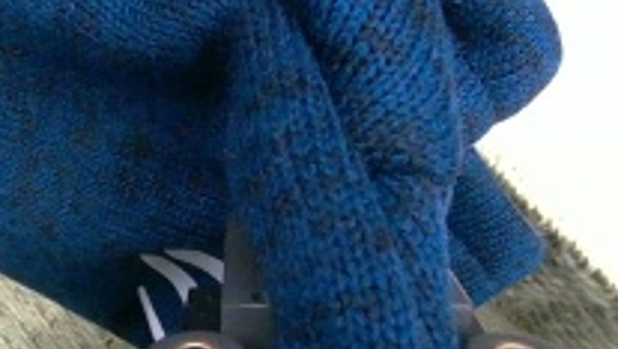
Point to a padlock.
There isn't a padlock in this view.

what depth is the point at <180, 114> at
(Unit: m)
0.107 m

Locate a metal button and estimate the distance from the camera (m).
This photo doesn't show any metal button.

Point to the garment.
<198, 79>

